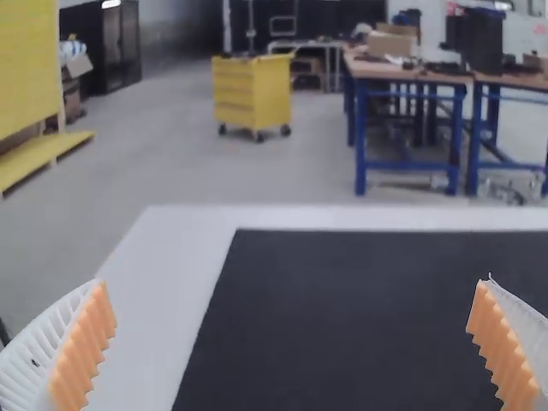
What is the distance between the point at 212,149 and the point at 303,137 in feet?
3.135

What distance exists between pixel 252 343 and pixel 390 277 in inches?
11.82

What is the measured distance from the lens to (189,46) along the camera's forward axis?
29.783 feet

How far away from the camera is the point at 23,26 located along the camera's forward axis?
383.3cm

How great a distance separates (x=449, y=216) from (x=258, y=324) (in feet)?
2.017

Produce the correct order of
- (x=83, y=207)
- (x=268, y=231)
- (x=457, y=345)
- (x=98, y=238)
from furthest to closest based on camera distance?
(x=83, y=207) → (x=98, y=238) → (x=268, y=231) → (x=457, y=345)

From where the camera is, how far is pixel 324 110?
19.513 ft

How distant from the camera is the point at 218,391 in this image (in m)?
0.584

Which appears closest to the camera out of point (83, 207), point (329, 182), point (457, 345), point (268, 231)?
point (457, 345)

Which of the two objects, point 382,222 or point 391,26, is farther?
point 391,26

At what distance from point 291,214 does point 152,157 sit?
336.4cm

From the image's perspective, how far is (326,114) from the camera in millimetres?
5808

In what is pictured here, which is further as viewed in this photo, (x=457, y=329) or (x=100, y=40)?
(x=100, y=40)

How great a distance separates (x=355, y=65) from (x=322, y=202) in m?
1.043

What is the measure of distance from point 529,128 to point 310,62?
3.628m

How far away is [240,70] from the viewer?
14.737 feet

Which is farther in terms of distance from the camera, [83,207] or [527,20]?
[527,20]

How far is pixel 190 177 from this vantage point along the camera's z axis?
366.1cm

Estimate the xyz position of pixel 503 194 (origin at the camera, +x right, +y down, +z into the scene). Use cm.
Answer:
(150.4, -13.9, 311.0)

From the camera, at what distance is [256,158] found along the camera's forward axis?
13.440ft

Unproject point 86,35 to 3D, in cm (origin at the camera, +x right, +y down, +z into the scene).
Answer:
(-347.0, -297.3, 661.2)

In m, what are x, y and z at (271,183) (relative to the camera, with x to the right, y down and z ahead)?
(-0.174, -0.226, 3.531)

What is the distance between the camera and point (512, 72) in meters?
3.043
